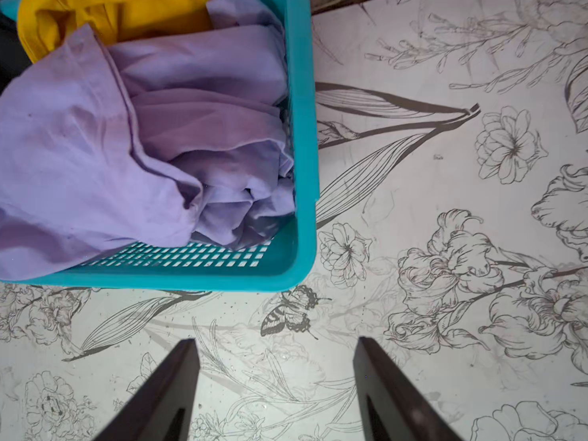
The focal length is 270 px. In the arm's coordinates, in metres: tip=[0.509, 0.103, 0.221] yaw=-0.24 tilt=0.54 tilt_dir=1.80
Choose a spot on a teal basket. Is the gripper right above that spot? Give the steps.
Teal basket: at (267, 267)
Going straight down, the gripper lands at: (326, 256)
Offset right in the picture ≈ -0.036 m
Offset up in the picture ≈ 0.006 m, ignoring height (the point only appears below the landing spot because of the viewpoint)
Picture right, in the arm's axes = (cos(yaw), sin(yaw)) = (cos(-0.24), sin(-0.24)) = (0.971, -0.238)
Picture up, in the arm's axes = (-sin(yaw), cos(yaw)) = (0.238, 0.971)
Move = offset right × picture right + offset up × picture up = -0.036 × (0.971, -0.238) + 0.006 × (0.238, 0.971) = (-0.034, 0.014) m
Target = tip + move = (0.509, 0.103) + (-0.034, 0.014) = (0.475, 0.117) m
Length of the move = √((-0.034)² + 0.014²) = 0.037 m
Lined up (within 0.02 m)? 0.037 ≥ 0.02, so no
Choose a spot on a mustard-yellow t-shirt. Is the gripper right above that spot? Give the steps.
Mustard-yellow t-shirt: at (132, 4)
Going straight down, the gripper lands at: (326, 256)
Offset right in the picture ≈ -0.142 m
Offset up in the picture ≈ 0.198 m
Picture right, in the arm's axes = (cos(yaw), sin(yaw)) = (cos(-0.24), sin(-0.24)) = (0.971, -0.238)
Picture up, in the arm's axes = (-sin(yaw), cos(yaw)) = (0.238, 0.971)
Move = offset right × picture right + offset up × picture up = -0.142 × (0.971, -0.238) + 0.198 × (0.238, 0.971) = (-0.091, 0.226) m
Target = tip + move = (0.509, 0.103) + (-0.091, 0.226) = (0.418, 0.329) m
Length of the move = √((-0.091)² + 0.226²) = 0.244 m
Lined up (within 0.02 m)? 0.244 ≥ 0.02, so no
